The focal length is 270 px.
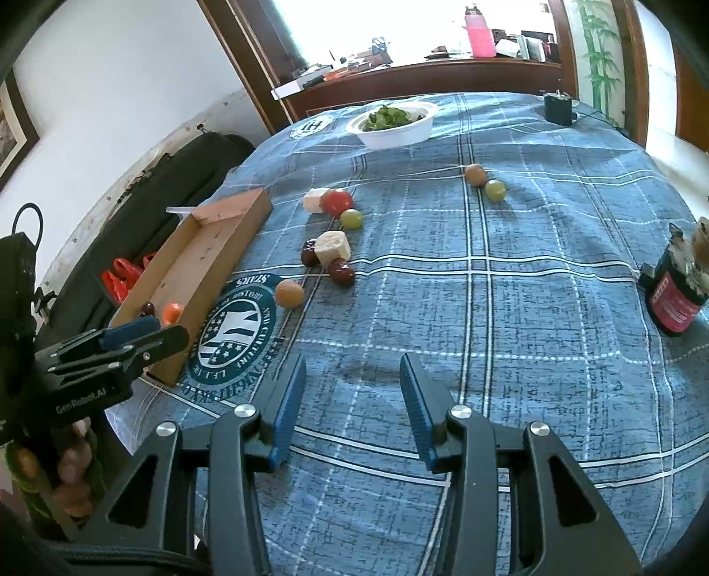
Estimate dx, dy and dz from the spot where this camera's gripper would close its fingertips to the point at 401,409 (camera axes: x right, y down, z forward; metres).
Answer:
(0.030, 0.035, 0.024)

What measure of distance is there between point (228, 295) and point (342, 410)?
198 millimetres

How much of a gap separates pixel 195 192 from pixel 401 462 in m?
1.349

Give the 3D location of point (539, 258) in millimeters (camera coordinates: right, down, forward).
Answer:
(152, -27, 181)

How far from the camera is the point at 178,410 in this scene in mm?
204

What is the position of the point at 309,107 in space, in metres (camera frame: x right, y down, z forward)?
(-0.183, -0.825, 1.006)

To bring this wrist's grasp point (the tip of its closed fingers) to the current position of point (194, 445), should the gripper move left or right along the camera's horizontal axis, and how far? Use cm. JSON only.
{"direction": "left", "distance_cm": 4.7}

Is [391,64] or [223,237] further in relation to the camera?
[391,64]

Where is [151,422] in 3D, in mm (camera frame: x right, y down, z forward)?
(-206, 135, 202)

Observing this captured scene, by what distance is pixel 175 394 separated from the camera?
0.718 feet

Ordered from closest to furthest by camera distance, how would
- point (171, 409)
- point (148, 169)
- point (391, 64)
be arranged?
1. point (171, 409)
2. point (391, 64)
3. point (148, 169)

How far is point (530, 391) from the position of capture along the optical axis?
130mm

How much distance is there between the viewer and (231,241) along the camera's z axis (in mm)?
308

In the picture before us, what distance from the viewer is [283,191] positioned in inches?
16.04

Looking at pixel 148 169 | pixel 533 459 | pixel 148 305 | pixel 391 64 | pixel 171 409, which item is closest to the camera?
pixel 533 459

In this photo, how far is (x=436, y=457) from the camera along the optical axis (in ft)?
0.204

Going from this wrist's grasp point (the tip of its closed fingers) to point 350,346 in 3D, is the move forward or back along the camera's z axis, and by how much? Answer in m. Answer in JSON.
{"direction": "forward", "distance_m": 0.065}

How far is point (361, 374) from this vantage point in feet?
0.584

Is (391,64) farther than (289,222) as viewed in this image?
Yes

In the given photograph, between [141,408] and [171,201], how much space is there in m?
1.148

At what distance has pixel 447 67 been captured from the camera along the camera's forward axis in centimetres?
55.5

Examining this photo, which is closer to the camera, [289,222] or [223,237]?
[289,222]

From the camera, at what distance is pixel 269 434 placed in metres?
0.068

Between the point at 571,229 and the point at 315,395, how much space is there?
0.255 metres

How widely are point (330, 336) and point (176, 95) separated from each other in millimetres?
1670

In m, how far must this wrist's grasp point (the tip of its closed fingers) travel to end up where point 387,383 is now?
0.050

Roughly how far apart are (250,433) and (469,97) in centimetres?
65.8
